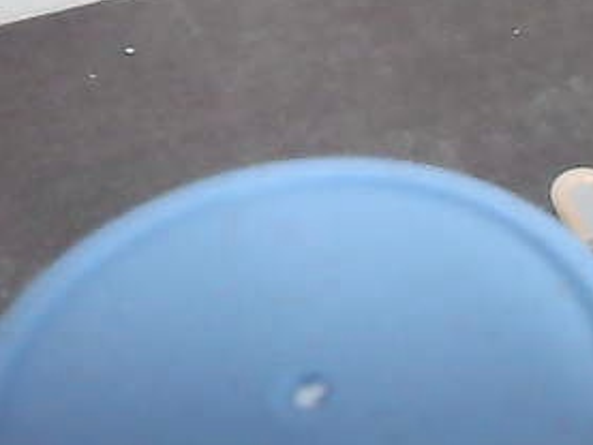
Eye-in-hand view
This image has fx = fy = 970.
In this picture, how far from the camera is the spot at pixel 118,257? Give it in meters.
Around 0.097m
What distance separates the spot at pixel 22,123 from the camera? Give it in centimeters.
Around 52.2cm
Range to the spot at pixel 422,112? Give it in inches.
Around 19.9in
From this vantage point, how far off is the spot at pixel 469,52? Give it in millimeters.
Around 540mm
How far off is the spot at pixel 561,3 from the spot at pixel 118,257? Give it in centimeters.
Around 52.1cm
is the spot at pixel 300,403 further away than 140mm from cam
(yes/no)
No
